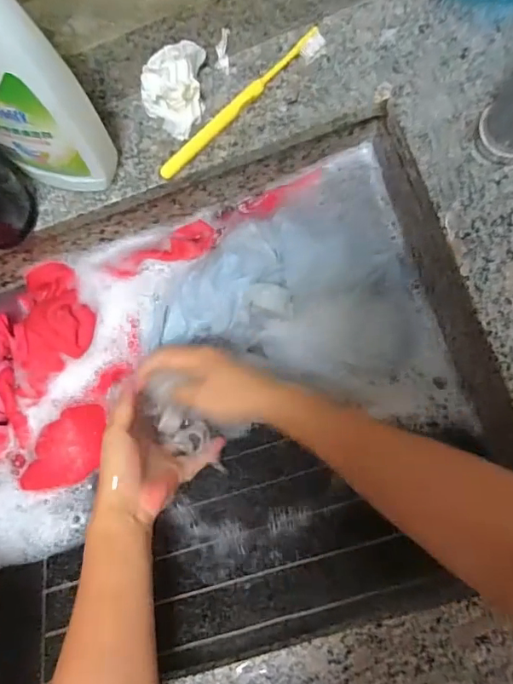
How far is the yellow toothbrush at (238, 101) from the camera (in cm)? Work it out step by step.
Edges: (161, 177), (319, 34)
Physical span across the line of sight ≈ 18.5 cm
Apparent span = √((319 - 161)² + (177 - 34)²) = 213 px
Focal length ≈ 480 px
Depth = focal length · physical span / apparent span = 480 · 18.5 / 213 = 41.7 cm
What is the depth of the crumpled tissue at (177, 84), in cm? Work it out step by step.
Edges: (183, 39), (178, 140)
Physical span across the line of sight ≈ 8.6 cm
Apparent span = √((183 - 178)² + (140 - 39)²) = 101 px
Depth = focal length · physical span / apparent span = 480 · 8.6 / 101 = 40.9 cm
